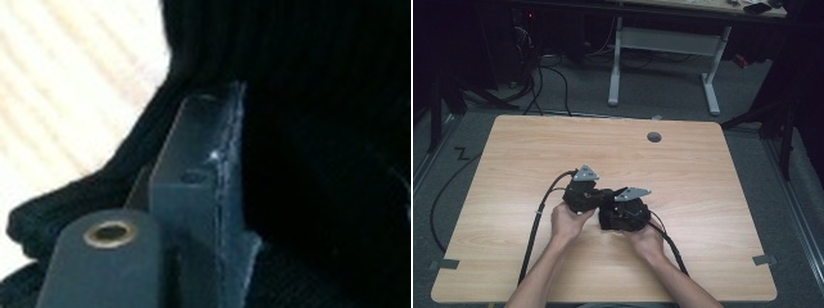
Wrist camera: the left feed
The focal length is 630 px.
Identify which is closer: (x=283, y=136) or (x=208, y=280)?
(x=208, y=280)

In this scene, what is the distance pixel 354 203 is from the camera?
3.70 inches

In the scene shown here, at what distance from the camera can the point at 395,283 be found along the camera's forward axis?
9.0cm

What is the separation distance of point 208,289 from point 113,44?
8.2cm

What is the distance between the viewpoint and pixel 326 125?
0.10 m

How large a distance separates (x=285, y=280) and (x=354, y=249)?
0.01m

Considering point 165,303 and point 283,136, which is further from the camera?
point 283,136

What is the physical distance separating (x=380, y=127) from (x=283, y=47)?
0.02 m

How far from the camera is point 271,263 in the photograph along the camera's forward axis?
9.5 cm

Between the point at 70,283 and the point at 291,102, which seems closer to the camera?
the point at 70,283

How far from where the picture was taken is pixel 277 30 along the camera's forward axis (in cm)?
9.4

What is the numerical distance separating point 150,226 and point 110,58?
7.8 cm

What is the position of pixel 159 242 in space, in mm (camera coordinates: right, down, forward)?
(-4, 9, 66)

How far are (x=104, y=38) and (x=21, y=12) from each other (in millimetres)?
22

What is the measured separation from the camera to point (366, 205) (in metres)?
0.09

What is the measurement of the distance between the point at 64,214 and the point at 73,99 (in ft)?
0.12

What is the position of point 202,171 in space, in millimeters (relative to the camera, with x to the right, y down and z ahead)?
(0, 2, 71)

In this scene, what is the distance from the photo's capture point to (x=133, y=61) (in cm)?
13.8

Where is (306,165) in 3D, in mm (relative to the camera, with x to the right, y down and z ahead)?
(16, 2, 97)

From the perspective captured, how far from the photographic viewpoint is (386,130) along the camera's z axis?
0.322 ft

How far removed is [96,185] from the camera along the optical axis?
0.11 meters
